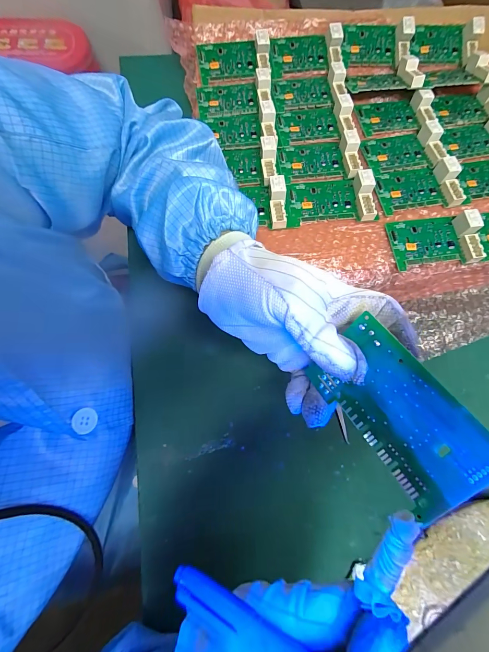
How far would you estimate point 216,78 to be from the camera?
1.222 feet

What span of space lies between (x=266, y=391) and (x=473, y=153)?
1.269 ft

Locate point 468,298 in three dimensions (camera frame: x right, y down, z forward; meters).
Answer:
(0.253, -0.032, 0.315)

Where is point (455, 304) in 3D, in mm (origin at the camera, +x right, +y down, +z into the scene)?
(234, -25, 312)

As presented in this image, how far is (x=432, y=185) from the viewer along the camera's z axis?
12.65 inches

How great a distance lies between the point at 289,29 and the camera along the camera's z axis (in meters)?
0.364

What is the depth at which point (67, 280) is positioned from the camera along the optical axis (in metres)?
0.261

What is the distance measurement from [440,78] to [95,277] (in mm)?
496

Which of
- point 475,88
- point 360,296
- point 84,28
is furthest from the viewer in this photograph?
point 84,28

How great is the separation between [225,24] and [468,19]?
1.125ft

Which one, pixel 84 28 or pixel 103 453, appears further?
pixel 84 28

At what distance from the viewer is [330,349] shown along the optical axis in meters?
0.175

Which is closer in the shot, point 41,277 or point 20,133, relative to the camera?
point 20,133

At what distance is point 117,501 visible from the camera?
45.4 cm

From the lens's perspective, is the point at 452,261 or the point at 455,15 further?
the point at 455,15

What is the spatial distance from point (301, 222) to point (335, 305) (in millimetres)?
161

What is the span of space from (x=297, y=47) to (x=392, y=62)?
13.6 centimetres

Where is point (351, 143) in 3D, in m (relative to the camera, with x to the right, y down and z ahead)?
(0.125, -0.214, 0.319)

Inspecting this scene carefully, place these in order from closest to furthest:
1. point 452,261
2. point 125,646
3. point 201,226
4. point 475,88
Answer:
point 201,226 < point 125,646 < point 452,261 < point 475,88

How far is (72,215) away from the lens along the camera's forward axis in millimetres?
256

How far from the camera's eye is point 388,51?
0.359 metres

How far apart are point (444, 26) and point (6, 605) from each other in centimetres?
73.9

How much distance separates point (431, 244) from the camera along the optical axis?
0.306 m
